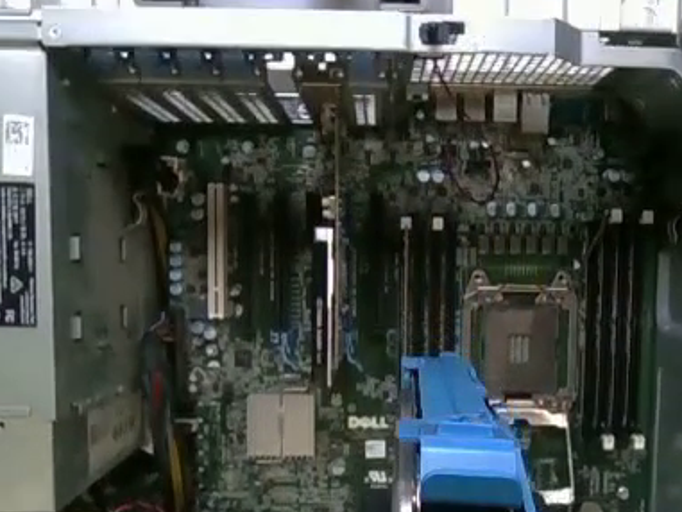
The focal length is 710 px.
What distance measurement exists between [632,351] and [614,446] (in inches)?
2.53

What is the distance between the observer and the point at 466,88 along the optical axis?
434 millimetres

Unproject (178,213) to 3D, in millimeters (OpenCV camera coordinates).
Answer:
(-103, -26, 466)

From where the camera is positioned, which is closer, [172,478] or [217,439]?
[172,478]

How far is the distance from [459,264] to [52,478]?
10.49 inches

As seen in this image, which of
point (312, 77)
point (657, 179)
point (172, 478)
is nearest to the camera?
point (312, 77)

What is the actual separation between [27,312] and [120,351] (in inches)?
3.42

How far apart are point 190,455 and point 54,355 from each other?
16.9 centimetres

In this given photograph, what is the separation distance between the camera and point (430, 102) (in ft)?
1.481

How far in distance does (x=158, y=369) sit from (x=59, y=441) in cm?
7.6

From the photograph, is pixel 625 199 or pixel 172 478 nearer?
pixel 172 478

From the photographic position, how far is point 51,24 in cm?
32.2

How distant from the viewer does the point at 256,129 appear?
1.541 ft

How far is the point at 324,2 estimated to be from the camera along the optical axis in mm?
486

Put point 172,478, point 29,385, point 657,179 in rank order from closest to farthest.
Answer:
point 29,385 → point 172,478 → point 657,179

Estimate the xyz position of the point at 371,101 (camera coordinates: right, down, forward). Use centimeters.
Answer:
(1.7, -8.2, 38.8)

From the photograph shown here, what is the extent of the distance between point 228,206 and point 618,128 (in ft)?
0.842

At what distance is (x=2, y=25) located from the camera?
324 millimetres

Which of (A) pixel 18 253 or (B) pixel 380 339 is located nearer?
(A) pixel 18 253

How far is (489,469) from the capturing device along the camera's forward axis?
0.395 feet

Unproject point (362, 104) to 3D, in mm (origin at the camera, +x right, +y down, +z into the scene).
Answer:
(13, -83, 398)

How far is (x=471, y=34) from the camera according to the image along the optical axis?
1.030ft

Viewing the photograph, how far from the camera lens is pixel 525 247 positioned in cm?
45.4
